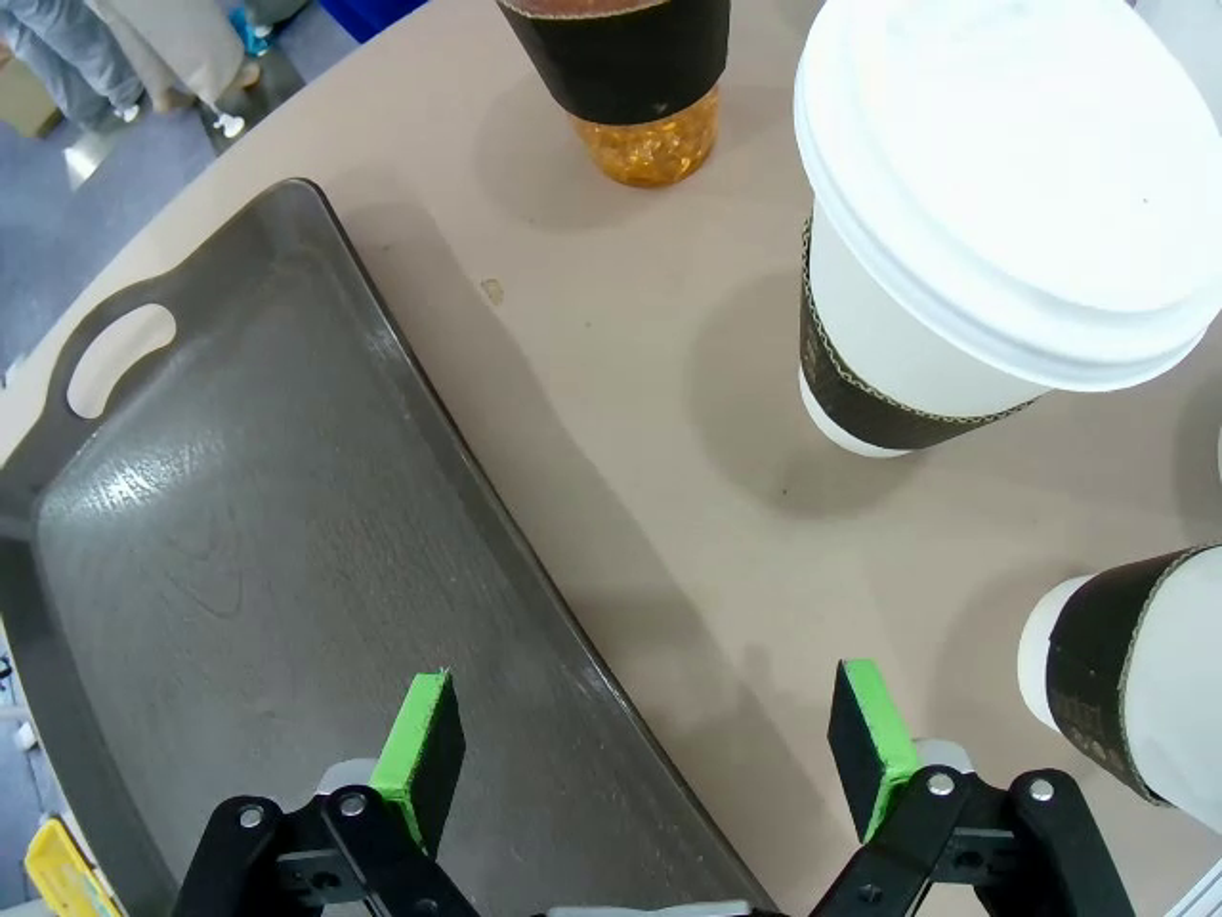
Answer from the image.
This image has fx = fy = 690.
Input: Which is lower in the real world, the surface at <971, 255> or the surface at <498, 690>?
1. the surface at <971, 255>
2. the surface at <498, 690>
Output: 2.
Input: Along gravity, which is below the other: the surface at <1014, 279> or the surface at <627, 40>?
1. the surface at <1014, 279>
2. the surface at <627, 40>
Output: 2.
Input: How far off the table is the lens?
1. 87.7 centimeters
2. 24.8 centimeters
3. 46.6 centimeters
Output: 2.
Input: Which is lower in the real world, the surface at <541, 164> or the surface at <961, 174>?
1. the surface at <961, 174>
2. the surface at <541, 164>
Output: 2.
